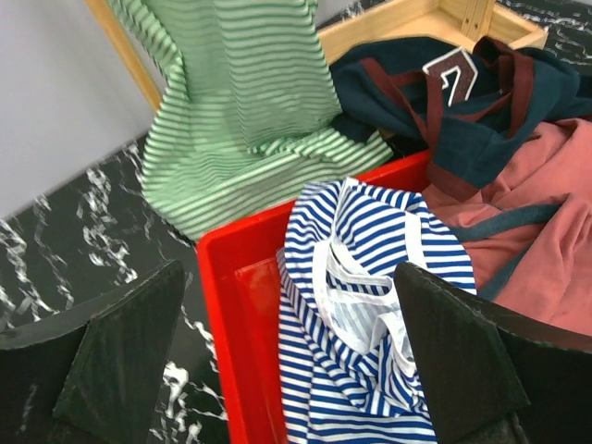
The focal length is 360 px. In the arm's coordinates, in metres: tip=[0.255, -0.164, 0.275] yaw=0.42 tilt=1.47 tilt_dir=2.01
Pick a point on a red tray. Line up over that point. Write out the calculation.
Red tray: pixel (217, 287)
Spot straight below the gripper: (339, 377)
Offset right in the image ≈ -0.118 m
Offset up in the image ≈ 0.088 m
Image right, in the arm's axes = (cos(yaw), sin(yaw)) = (cos(0.42), sin(0.42)) = (0.913, 0.408)
Image up, in the arm's axes = (-sin(yaw), cos(yaw)) = (-0.408, 0.913)
Move = offset right × image right + offset up × image up = -0.118 × (0.913, 0.408) + 0.088 × (-0.408, 0.913) = (-0.144, 0.032) m
New position = tip + move = (0.255, -0.164) + (-0.144, 0.032) = (0.111, -0.132) m
Length of the move = √((-0.144)² + 0.032²) = 0.148 m
Lined up before moving (within 0.02 m)? 0.148 ≥ 0.02, so no
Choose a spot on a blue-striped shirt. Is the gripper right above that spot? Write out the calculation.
Blue-striped shirt: pixel (370, 277)
Spot straight below the gripper: (339, 377)
Offset right in the image ≈ 0.036 m
Offset up in the image ≈ 0.067 m
Image right, in the arm's axes = (cos(yaw), sin(yaw)) = (cos(0.42), sin(0.42)) = (0.913, 0.408)
Image up, in the arm's axes = (-sin(yaw), cos(yaw)) = (-0.408, 0.913)
Move = offset right × image right + offset up × image up = 0.036 × (0.913, 0.408) + 0.067 × (-0.408, 0.913) = (0.006, 0.076) m
New position = tip + move = (0.255, -0.164) + (0.006, 0.076) = (0.261, -0.088) m
Length of the move = √(0.006² + 0.076²) = 0.076 m
Lined up (within 0.02 m)? 0.076 ≥ 0.02, so no
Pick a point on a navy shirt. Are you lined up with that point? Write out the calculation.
Navy shirt: pixel (398, 92)
Spot straight below the gripper: (339, 377)
Offset right in the image ≈ 0.091 m
Offset up in the image ≈ 0.287 m
Image right, in the arm's axes = (cos(yaw), sin(yaw)) = (cos(0.42), sin(0.42)) = (0.913, 0.408)
Image up, in the arm's axes = (-sin(yaw), cos(yaw)) = (-0.408, 0.913)
Move = offset right × image right + offset up × image up = 0.091 × (0.913, 0.408) + 0.287 × (-0.408, 0.913) = (-0.034, 0.299) m
New position = tip + move = (0.255, -0.164) + (-0.034, 0.299) = (0.221, 0.135) m
Length of the move = √((-0.034)² + 0.299²) = 0.301 m
Lined up (within 0.02 m)? 0.301 ≥ 0.02, so no
